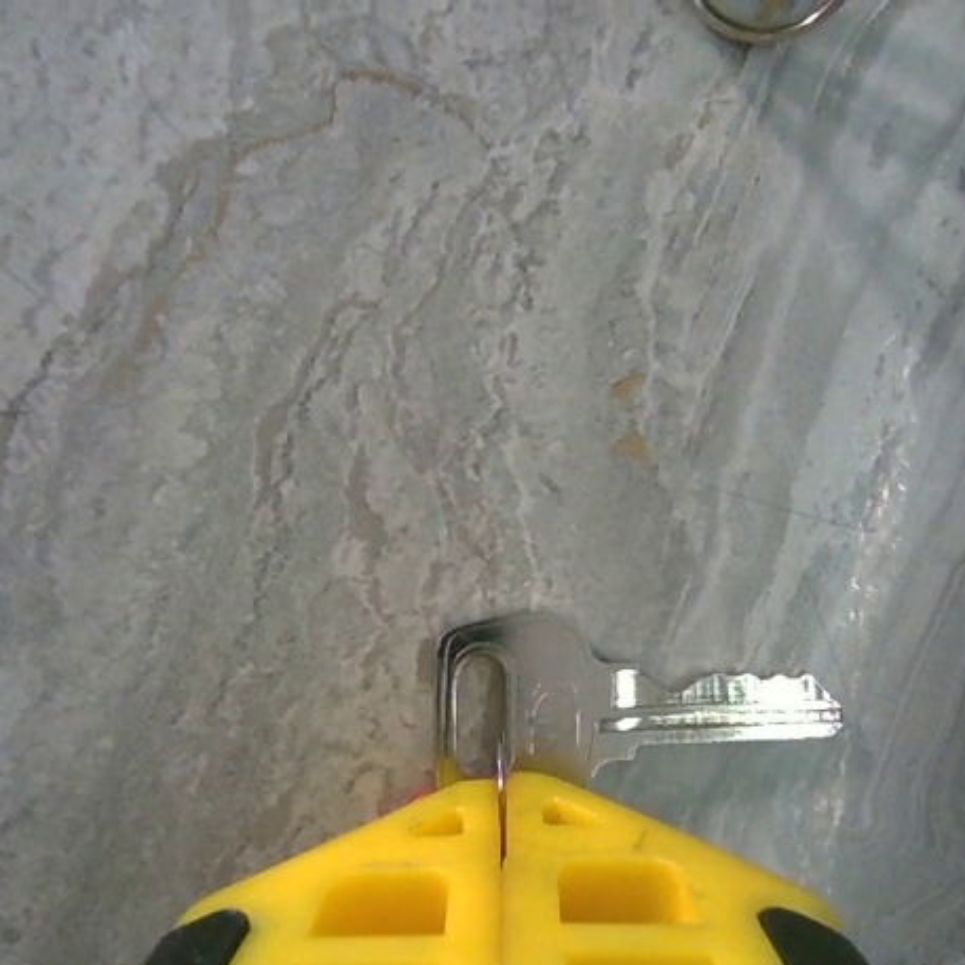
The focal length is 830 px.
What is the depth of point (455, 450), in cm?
10.4
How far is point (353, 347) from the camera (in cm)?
10.3
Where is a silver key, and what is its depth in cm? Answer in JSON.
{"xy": [581, 712], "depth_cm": 10.5}
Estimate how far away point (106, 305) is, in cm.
10.0
